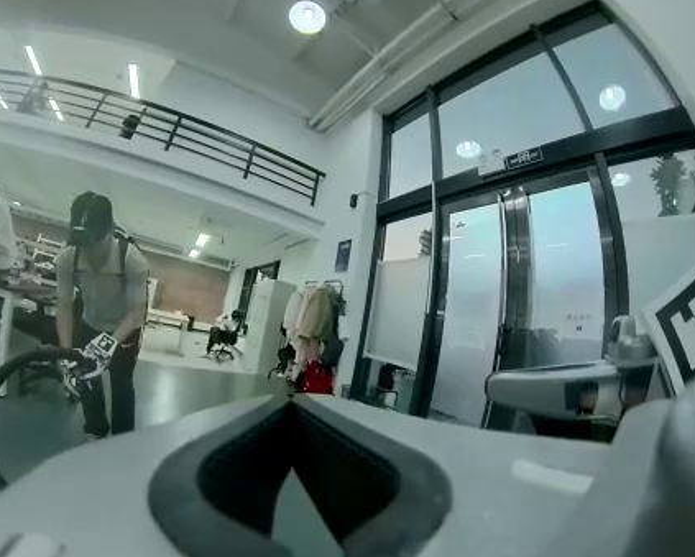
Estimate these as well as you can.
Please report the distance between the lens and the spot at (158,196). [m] ~2.71 m
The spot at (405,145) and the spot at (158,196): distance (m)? ~3.58 m
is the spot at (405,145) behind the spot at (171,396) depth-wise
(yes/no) yes
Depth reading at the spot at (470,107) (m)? ~2.49 m
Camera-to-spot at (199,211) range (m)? ~3.23 m
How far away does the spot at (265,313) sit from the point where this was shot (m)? ~3.79 m
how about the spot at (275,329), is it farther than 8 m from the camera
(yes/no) no
